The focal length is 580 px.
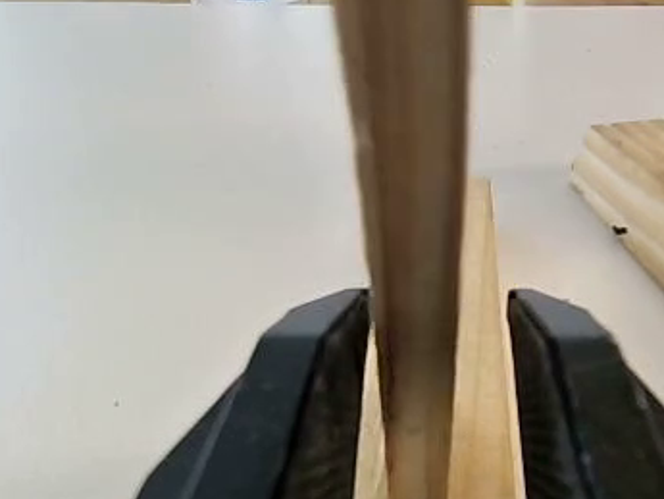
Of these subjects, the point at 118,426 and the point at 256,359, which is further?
the point at 118,426

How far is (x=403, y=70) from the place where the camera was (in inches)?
2.19

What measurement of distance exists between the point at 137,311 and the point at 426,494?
4.07 inches

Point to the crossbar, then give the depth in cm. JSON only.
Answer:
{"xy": [397, 130], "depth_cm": 5.9}

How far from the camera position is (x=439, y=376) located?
0.083 m

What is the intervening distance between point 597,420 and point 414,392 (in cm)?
3.1

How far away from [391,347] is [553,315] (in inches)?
0.91

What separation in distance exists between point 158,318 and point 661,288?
0.151m

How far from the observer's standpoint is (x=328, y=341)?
0.078m

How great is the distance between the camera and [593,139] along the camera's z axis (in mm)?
207

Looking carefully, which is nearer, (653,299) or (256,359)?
(256,359)

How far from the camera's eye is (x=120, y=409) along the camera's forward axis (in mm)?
146

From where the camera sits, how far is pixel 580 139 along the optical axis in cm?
25.4

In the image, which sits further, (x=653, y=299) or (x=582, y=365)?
(x=653, y=299)

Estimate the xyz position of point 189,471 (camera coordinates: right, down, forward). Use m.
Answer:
(-0.014, 0.023, 0.064)

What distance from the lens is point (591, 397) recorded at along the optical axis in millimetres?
61

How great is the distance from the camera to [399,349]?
3.13 inches

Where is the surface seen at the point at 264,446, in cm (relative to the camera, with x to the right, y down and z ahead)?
(-0.7, 2.0, 6.3)
